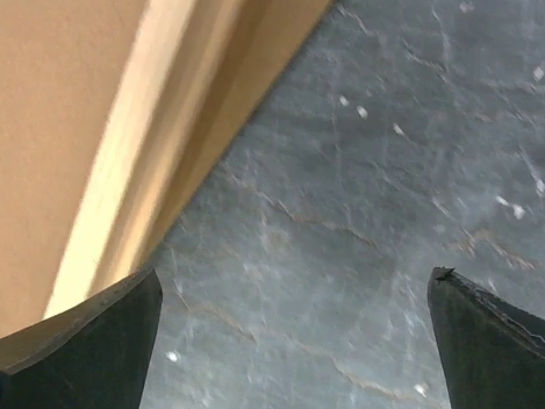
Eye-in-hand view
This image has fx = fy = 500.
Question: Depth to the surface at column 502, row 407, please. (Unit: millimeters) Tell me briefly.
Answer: Somewhere near 94 millimeters.

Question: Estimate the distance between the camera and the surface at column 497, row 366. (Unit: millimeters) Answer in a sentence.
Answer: I'd say 97 millimeters.

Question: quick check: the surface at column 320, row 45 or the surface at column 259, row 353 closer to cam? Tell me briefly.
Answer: Going with the surface at column 320, row 45.

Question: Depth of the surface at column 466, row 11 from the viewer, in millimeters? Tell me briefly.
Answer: 154 millimeters or so.

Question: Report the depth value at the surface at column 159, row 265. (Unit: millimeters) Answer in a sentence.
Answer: I'd estimate 213 millimeters.

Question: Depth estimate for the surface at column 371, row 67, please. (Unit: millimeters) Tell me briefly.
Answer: Estimated at 168 millimeters.

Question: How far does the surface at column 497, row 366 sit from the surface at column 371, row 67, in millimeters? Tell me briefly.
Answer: Around 106 millimeters.

